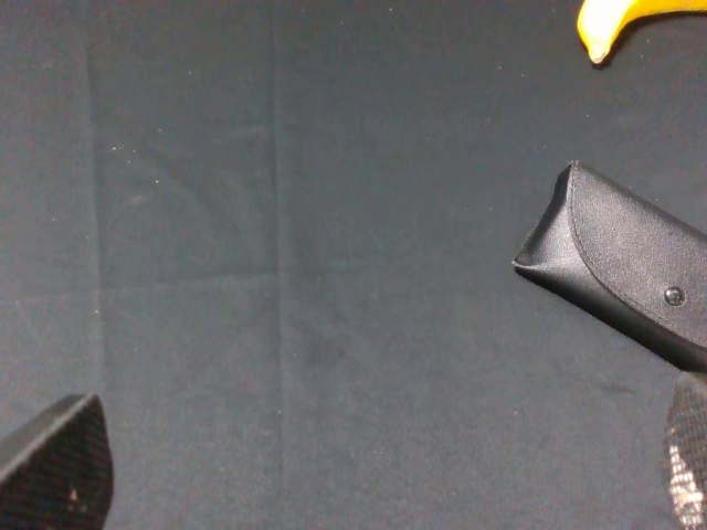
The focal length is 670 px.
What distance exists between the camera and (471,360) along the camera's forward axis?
37.6cm

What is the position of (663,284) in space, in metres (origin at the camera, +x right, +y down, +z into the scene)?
(0.167, 0.012, 0.364)

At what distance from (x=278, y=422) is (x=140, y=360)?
8.7 centimetres

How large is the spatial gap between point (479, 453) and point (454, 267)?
0.363ft

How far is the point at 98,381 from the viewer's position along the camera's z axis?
37.4 centimetres

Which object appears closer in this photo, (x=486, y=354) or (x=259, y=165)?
(x=486, y=354)

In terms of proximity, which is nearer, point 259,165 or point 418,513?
point 418,513

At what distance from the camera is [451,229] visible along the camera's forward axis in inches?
16.54

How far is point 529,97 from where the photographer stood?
0.47 metres

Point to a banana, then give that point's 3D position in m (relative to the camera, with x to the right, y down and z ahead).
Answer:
(630, 20), at (0.202, -0.175, 0.493)

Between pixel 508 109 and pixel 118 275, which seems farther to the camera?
pixel 508 109

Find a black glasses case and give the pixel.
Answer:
[624,277]

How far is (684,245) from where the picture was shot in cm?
37.0

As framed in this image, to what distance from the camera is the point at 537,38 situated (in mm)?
504

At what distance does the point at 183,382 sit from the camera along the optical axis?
0.37 m

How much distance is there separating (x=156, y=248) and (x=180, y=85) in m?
0.14

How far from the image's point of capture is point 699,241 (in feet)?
1.22

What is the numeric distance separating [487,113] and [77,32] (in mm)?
313

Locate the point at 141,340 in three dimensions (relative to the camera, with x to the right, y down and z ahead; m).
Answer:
(-0.120, 0.045, 0.385)
